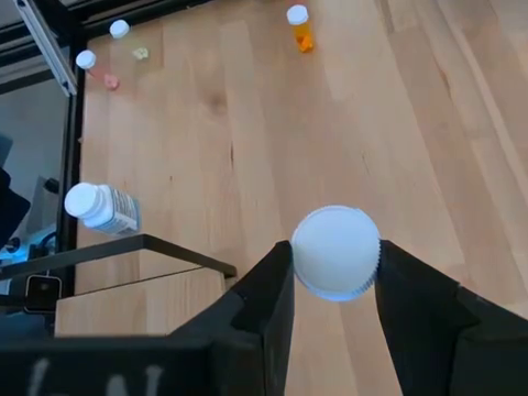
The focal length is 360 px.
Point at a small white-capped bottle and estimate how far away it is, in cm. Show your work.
Pixel: (98, 204)
Endpoints: (96, 230), (110, 187)
Apparent span = sqrt((110 - 96)^2 + (230 - 187)^2) = 45 px
Real span: about 5.2 cm
Depth = focal length * real span / apparent span = 360 * 5.2 / 45 = 41.6 cm
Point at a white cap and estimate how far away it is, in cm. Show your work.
Pixel: (334, 242)
Endpoints: (334, 206), (334, 300)
Apparent span = 300 - 206 = 94 px
Real span: about 2.6 cm
Depth = focal length * real span / apparent span = 360 * 2.6 / 94 = 10.0 cm
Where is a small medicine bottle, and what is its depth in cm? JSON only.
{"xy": [85, 59], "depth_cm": 49.6}
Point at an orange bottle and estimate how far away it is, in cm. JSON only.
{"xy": [298, 15], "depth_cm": 44.8}
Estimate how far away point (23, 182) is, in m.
0.526
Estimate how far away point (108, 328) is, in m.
0.374
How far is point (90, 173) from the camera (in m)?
0.506
